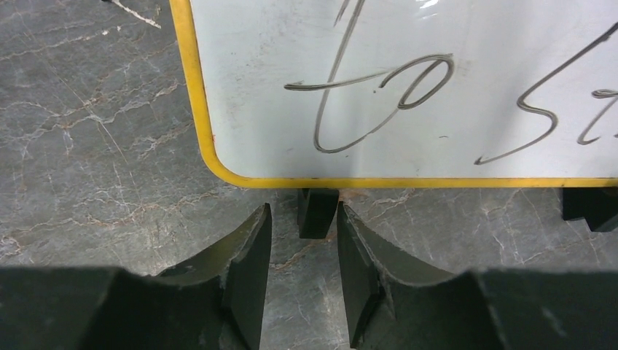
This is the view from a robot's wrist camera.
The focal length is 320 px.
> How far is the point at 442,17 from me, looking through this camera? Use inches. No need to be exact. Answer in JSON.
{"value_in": 4}
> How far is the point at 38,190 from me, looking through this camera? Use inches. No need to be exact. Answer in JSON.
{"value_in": 6}
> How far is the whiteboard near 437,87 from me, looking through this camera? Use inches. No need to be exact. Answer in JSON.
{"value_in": 5}
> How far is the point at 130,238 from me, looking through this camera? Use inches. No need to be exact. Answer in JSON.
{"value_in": 6}
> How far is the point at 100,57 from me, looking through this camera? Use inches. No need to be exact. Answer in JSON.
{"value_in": 6}
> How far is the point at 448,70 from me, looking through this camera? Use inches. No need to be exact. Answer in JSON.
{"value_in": 4}
